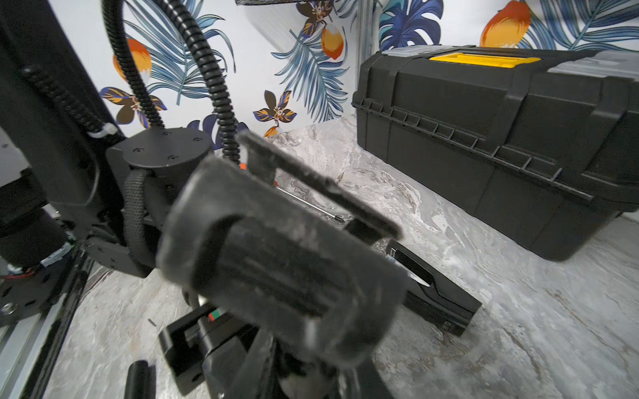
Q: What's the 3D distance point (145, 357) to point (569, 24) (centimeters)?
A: The distance from point (145, 357) to point (569, 24) is 69.4 cm.
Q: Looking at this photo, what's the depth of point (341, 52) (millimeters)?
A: The depth of point (341, 52) is 703 mm.
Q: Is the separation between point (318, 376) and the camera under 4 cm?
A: No
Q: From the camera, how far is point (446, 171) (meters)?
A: The camera is separated from point (446, 171) by 0.352 m.
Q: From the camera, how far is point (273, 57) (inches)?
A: The distance between the lens and point (273, 57) is 24.7 in.
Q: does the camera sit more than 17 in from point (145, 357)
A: No
